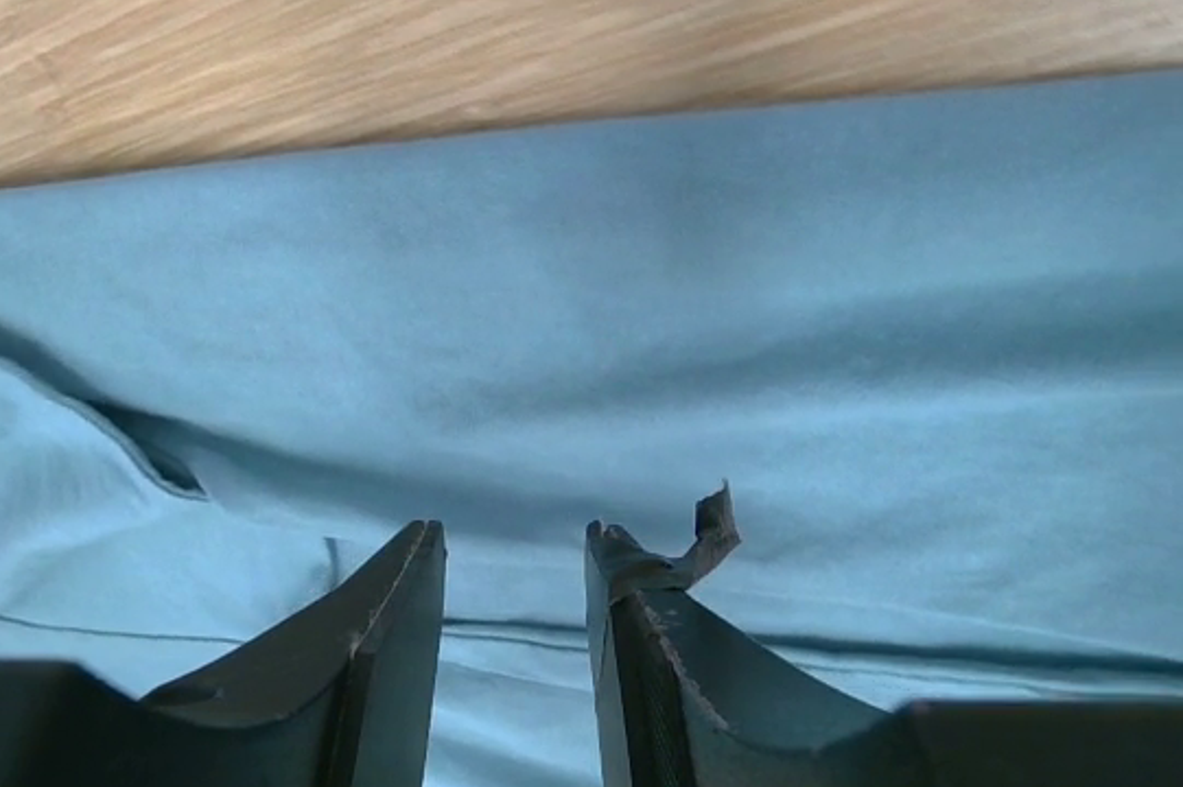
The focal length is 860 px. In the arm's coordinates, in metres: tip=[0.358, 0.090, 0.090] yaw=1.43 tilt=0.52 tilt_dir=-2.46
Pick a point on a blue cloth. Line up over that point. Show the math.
Blue cloth: at (926, 320)
Where the gripper would land: (632, 370)
Offset right in the picture ≈ 0.061 m
Offset up in the picture ≈ 0.024 m
Picture right, in the arm's axes = (cos(yaw), sin(yaw)) = (cos(1.43), sin(1.43)) = (0.140, 0.990)
Picture up, in the arm's axes = (-sin(yaw), cos(yaw)) = (-0.990, 0.140)
Move = offset right × picture right + offset up × picture up = 0.061 × (0.140, 0.990) + 0.024 × (-0.990, 0.140) = (-0.015, 0.064) m
Target = tip + move = (0.358, 0.090) + (-0.015, 0.064) = (0.343, 0.154) m
Distance to move = √((-0.015)² + 0.064²) = 0.066 m
Lined up before moving (within 0.02 m)? 0.066 ≥ 0.02, so no
